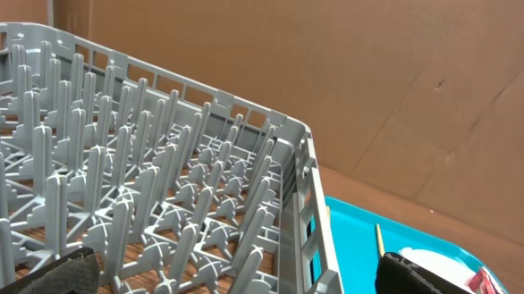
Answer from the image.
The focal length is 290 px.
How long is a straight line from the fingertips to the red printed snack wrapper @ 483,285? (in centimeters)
44.8

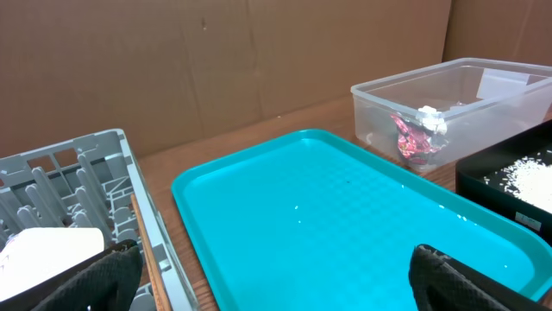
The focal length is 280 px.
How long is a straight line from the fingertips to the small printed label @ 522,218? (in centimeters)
33.6

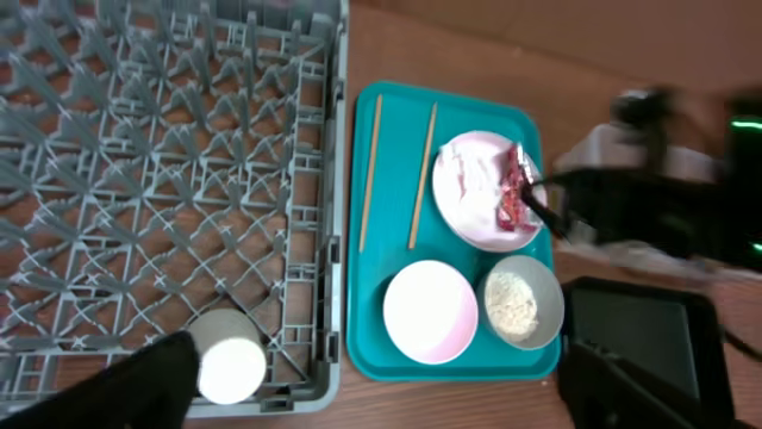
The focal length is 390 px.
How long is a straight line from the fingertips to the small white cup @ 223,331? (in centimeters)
29.1

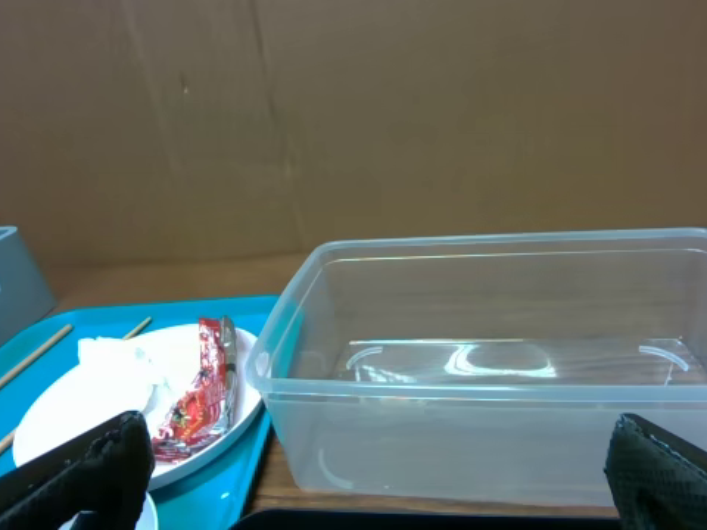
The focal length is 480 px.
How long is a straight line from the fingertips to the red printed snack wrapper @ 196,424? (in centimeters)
29.6

